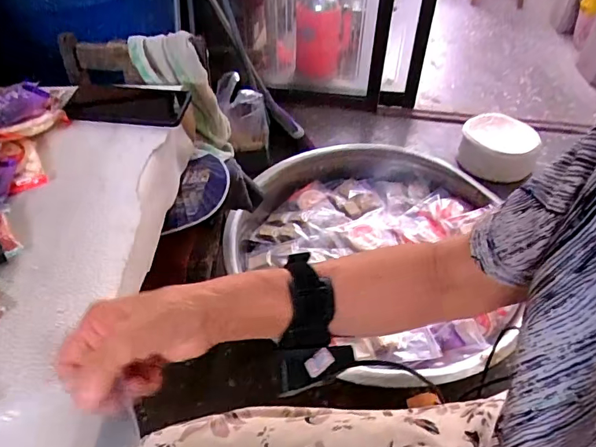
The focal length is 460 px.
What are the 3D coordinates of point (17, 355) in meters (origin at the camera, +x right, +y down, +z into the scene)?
(-0.242, 0.114, 0.393)

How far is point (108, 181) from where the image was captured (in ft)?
1.747

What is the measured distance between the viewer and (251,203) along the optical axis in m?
0.850

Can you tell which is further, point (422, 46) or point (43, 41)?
point (422, 46)

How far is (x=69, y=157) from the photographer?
1.802 feet

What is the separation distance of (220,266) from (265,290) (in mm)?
529

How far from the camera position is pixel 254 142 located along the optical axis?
4.149 ft

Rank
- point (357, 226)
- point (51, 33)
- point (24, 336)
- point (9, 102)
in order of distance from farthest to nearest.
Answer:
point (51, 33)
point (357, 226)
point (9, 102)
point (24, 336)

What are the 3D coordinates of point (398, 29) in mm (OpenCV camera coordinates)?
(296, -568, 1335)

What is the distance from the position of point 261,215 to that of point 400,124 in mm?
594

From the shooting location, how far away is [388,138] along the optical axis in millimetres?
1451

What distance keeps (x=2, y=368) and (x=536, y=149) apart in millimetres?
1275

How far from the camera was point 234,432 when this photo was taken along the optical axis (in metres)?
0.393

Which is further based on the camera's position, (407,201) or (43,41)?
(43,41)

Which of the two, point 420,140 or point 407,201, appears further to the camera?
point 420,140

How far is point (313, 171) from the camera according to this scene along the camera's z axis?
1.176 m

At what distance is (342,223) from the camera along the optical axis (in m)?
1.023

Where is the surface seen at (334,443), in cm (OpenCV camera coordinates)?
(3.1, 19.1, 39.5)

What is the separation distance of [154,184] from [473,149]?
0.989m

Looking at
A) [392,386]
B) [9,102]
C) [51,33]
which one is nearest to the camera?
[9,102]

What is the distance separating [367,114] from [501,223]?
4.007 feet

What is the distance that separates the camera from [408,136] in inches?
57.01

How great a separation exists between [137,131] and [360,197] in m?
0.611
